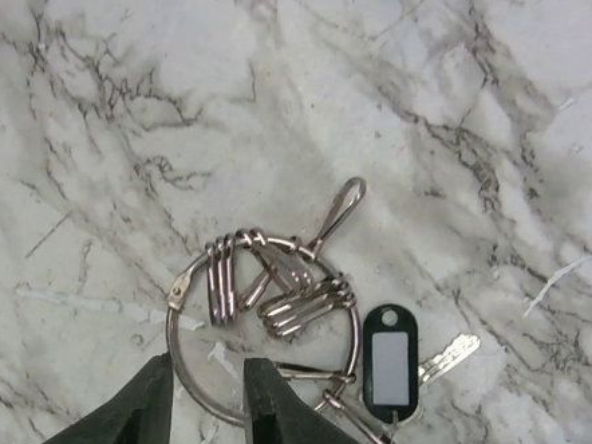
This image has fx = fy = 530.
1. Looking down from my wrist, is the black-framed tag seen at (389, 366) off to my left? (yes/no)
no
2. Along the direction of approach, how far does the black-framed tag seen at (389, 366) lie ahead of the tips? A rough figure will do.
The black-framed tag seen at (389, 366) is 4 cm ahead.
